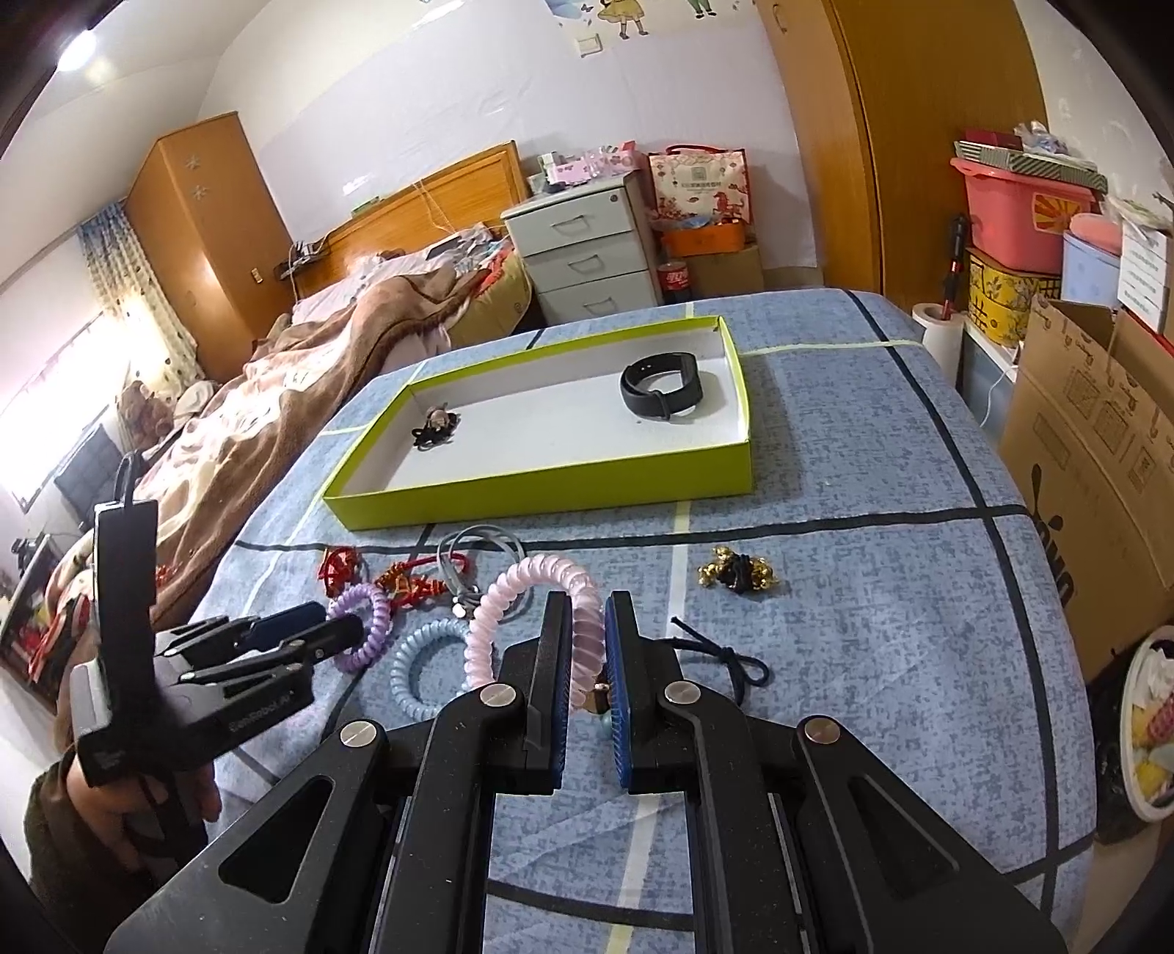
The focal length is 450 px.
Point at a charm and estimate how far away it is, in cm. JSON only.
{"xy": [442, 422], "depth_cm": 34.6}
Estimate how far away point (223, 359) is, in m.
1.878
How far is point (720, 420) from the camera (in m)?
0.256
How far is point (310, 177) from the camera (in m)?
1.563
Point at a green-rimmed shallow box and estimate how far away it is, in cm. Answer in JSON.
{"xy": [548, 435], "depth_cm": 30.0}
